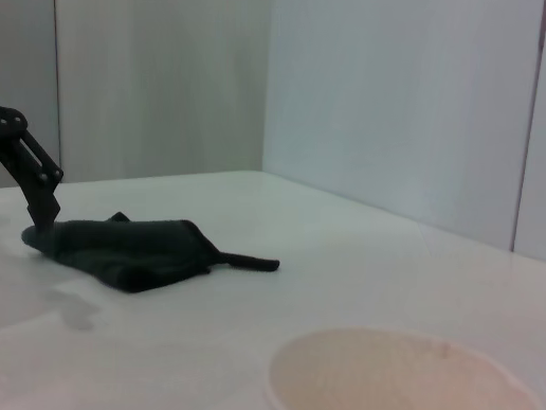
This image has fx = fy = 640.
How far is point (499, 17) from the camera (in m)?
0.559
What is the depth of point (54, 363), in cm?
34.8
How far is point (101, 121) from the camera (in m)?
1.596
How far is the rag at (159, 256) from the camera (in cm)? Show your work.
Real span: about 19.3 cm
Opposite edges: (24, 240), (275, 270)
Span in pixels = sqrt((275 - 24)^2 + (270 - 240)^2) = 253 px
Depth = focal length * real span / span in pixels = 640 * 19.3 / 253 = 48.8 cm
